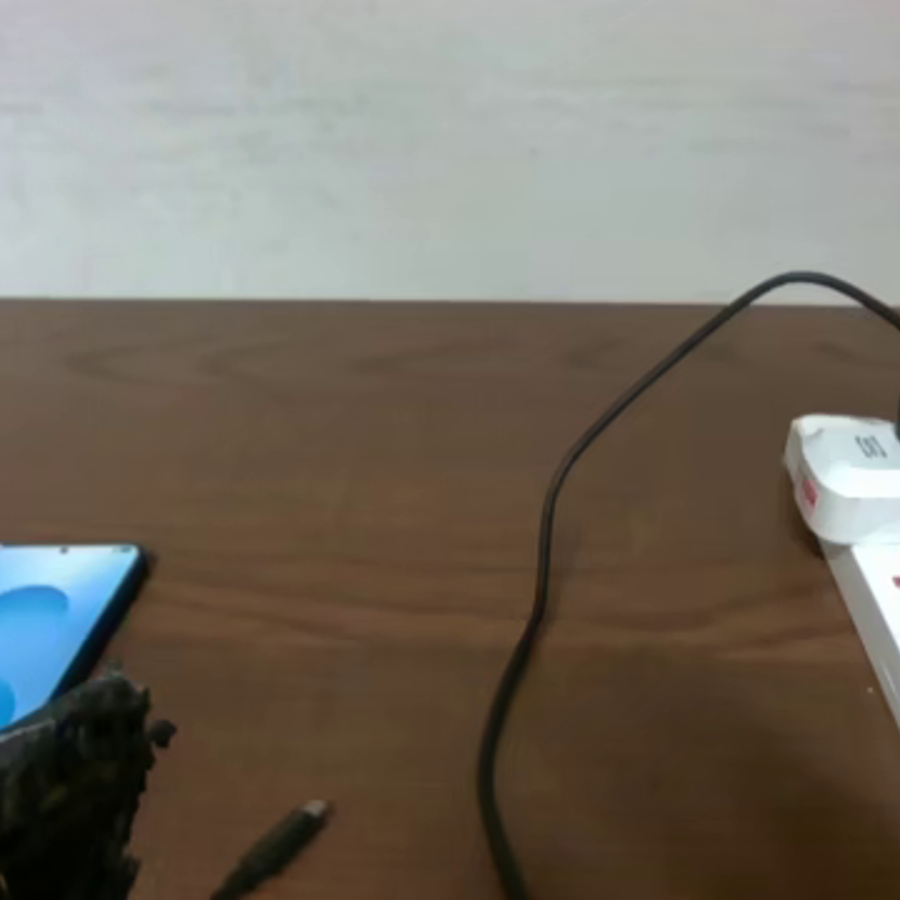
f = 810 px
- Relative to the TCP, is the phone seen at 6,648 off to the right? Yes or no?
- No
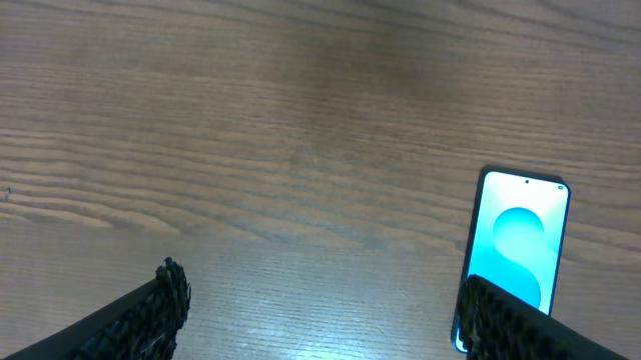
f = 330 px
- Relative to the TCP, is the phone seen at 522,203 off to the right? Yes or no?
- Yes
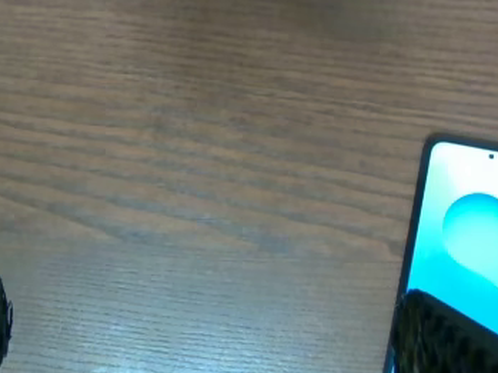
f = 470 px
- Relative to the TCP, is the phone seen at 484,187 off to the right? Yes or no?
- Yes
